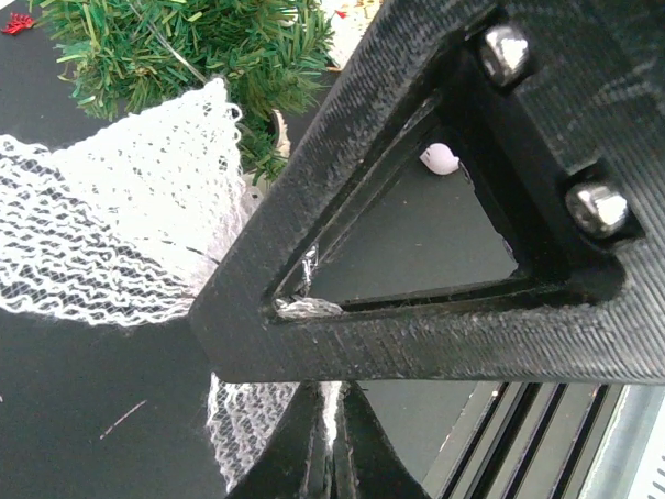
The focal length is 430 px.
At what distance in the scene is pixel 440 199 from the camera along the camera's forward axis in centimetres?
43.2

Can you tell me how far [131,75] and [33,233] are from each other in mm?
170

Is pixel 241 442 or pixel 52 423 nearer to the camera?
pixel 241 442

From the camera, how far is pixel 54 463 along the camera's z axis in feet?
1.060

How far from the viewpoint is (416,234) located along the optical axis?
0.414 m

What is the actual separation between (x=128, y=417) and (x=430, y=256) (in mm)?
291

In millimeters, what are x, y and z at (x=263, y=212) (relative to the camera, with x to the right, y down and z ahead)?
(-11, -6, 68)

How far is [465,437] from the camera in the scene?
340mm

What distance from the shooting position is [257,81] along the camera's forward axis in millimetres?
264

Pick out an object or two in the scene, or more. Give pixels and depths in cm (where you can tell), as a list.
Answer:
- small white bead [439, 158]: 40.9 cm
- white mesh ribbon [99, 230]

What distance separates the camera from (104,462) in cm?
32.4

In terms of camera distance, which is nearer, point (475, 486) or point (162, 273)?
point (162, 273)

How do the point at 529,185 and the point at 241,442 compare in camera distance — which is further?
the point at 241,442

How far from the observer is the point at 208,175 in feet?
0.254

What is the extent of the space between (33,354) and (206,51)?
29.5cm

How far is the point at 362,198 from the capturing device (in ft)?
0.291

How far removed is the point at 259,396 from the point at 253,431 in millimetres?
11

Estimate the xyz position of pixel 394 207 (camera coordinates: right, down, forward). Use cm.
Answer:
(6.1, -4.2, 42.7)
